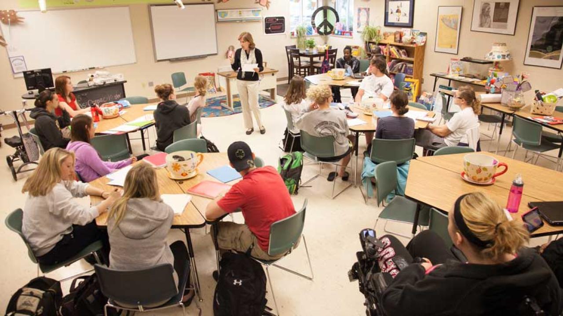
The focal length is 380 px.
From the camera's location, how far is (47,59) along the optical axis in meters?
7.05

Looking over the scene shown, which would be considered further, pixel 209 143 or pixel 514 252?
pixel 209 143

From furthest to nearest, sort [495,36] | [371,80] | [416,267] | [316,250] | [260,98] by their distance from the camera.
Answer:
[260,98] → [495,36] → [371,80] → [316,250] → [416,267]

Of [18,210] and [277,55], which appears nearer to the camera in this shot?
[18,210]

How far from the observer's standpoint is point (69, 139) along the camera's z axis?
4.31m

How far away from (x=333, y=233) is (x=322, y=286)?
29.8 inches

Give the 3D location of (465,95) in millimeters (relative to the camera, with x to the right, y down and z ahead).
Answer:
(1953, -662, 4082)

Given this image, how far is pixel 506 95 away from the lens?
5180mm

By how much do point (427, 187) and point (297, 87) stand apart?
2320mm

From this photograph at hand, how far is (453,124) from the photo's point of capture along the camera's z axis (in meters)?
4.14

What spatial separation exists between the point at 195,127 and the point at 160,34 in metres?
4.54

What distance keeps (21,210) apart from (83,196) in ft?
1.33

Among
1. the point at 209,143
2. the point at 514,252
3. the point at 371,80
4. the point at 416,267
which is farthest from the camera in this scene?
the point at 371,80

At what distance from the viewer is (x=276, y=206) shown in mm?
2568

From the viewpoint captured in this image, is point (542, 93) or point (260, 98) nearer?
point (542, 93)

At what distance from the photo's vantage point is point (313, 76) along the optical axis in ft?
22.6

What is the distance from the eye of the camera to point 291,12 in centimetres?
1036

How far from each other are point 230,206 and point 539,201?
2100 millimetres

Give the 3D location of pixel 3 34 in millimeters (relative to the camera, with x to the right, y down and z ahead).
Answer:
(-4759, -2118, 6566)

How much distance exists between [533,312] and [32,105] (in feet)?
26.9

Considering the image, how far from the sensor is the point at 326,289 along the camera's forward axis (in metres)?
3.05

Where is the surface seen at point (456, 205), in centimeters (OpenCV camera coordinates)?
(79, 21, 174)

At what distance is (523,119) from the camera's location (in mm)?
4641
